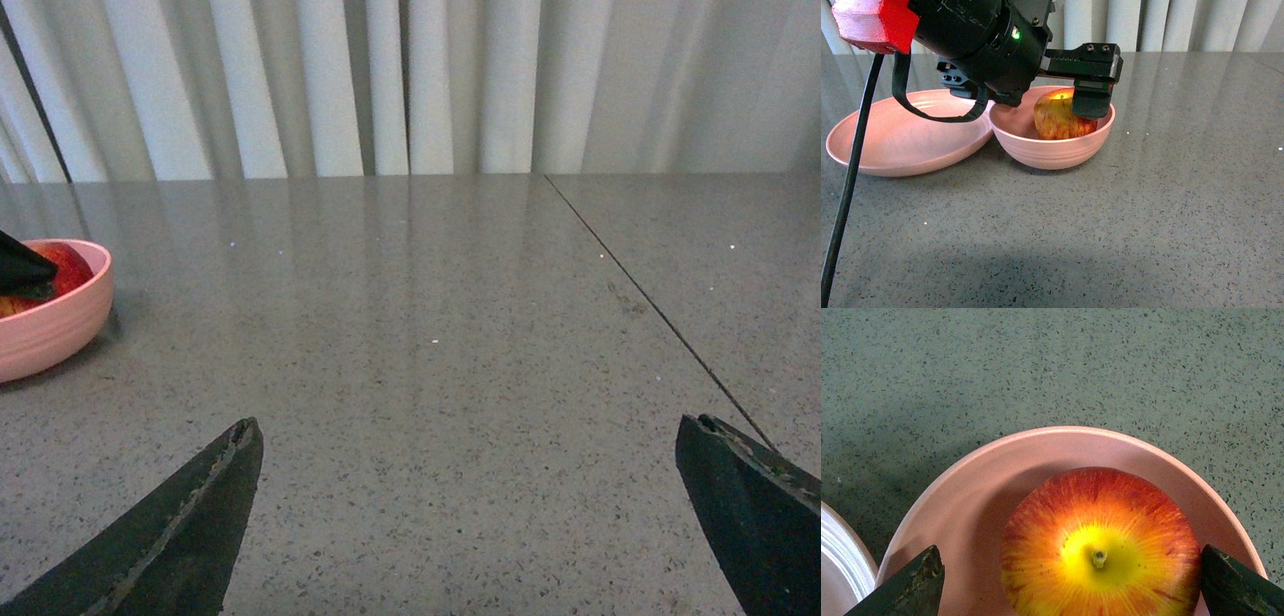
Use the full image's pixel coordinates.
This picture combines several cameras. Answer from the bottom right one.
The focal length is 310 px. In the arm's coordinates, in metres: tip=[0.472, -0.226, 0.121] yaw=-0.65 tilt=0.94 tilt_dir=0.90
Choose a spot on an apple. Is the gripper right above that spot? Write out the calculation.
Apple: at (1101, 565)
Spot straight below the gripper: (1064, 549)
Gap right in the image: about 0.009 m
Gap up in the image: about -0.007 m
Image right, in the arm's axes = (cos(yaw), sin(yaw)) = (cos(-0.65), sin(-0.65)) = (0.796, -0.605)
Image up, in the arm's axes = (-sin(yaw), cos(yaw)) = (0.605, 0.796)
Move = gap right * image right + gap up * image up = 0.009 * (0.796, -0.605) + (-0.007) * (0.605, 0.796) = (0.003, -0.011) m
Target = tip + move = (0.472, -0.226) + (0.003, -0.011) = (0.475, -0.237) m
Distance to move = sqrt(0.003^2 + (-0.011)^2) = 0.011 m
Lined up (within 0.02 m)? 0.011 < 0.02, so yes
